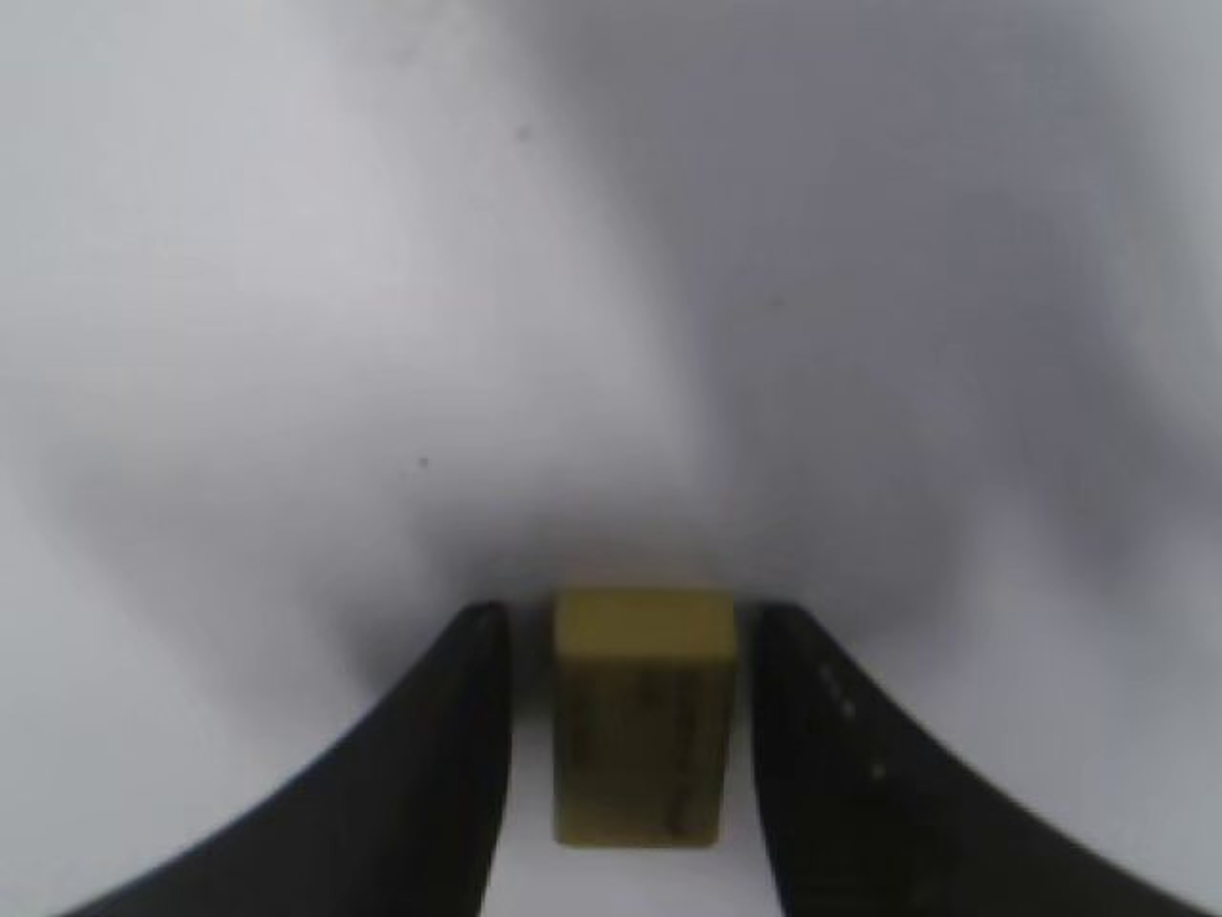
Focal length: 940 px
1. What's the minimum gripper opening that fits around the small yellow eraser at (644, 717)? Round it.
2 cm
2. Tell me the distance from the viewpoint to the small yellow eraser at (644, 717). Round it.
11 cm
